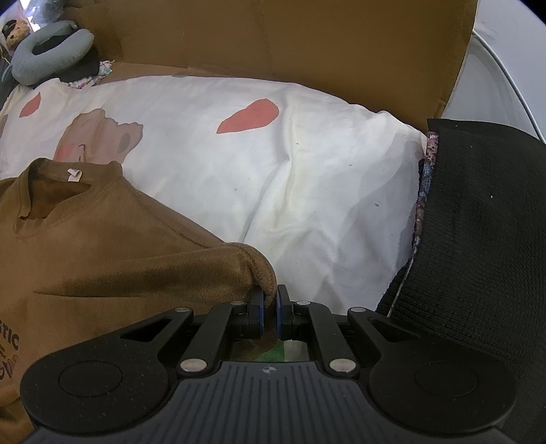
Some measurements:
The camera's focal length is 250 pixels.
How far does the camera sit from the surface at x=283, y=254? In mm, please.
184 mm
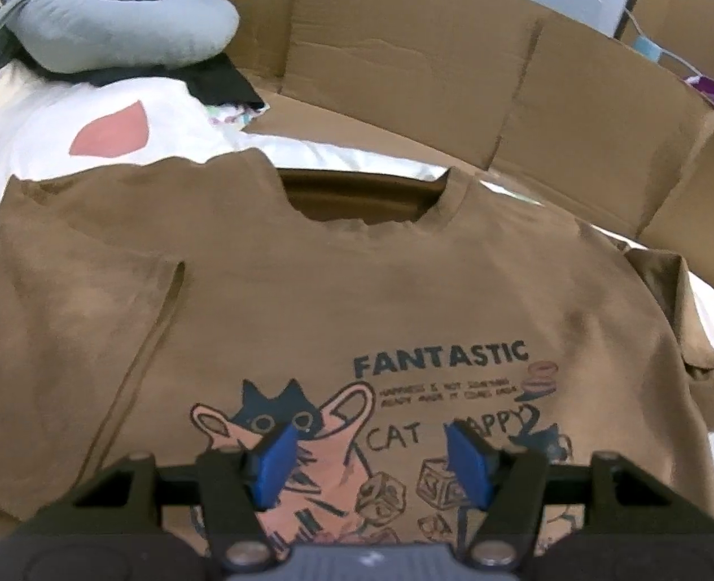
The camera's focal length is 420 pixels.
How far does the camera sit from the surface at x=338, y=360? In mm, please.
239 mm
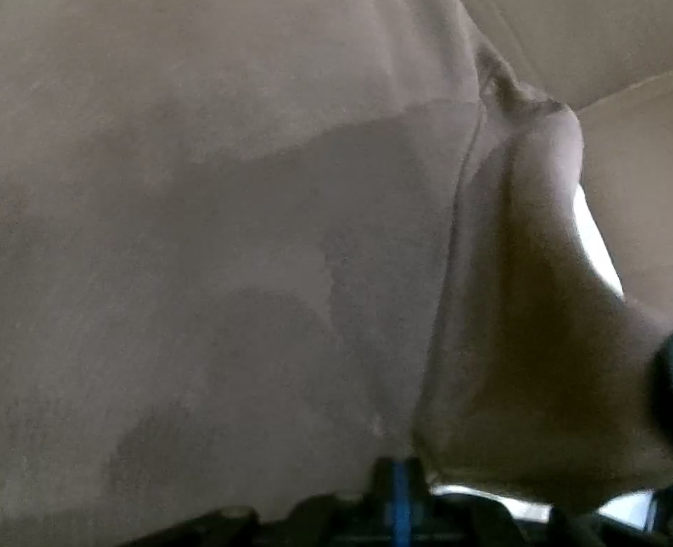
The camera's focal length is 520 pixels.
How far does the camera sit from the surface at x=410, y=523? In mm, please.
94 mm
